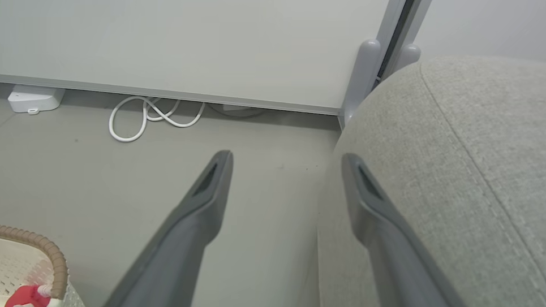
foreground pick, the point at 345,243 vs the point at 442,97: the point at 442,97
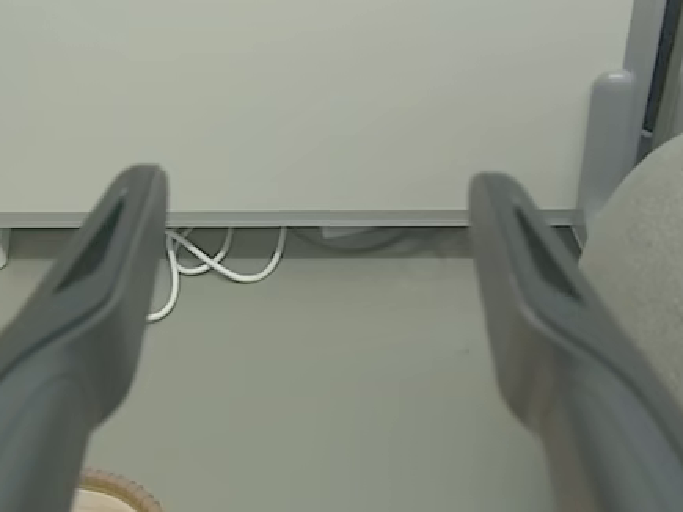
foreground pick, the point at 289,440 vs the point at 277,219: the point at 289,440
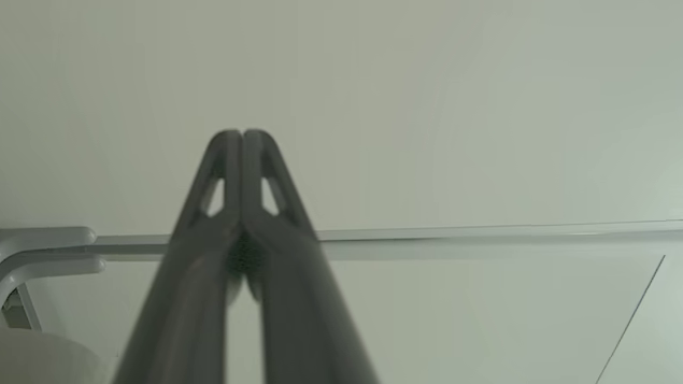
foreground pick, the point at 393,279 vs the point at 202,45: the point at 202,45
